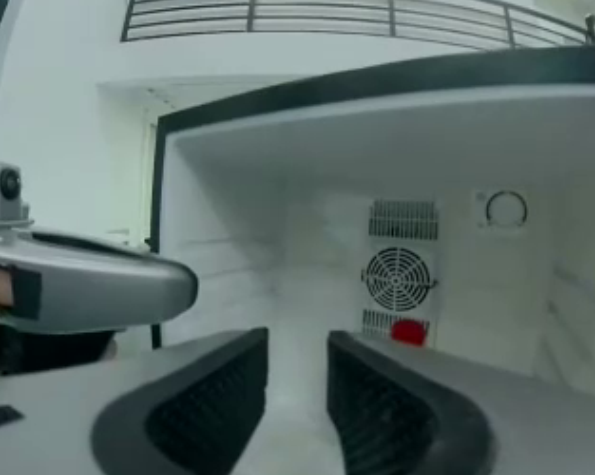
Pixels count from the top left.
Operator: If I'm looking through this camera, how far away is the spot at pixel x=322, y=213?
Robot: 40.6 cm
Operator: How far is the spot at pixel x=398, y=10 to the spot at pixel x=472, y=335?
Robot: 345.4 cm
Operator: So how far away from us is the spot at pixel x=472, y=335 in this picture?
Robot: 30.5 cm
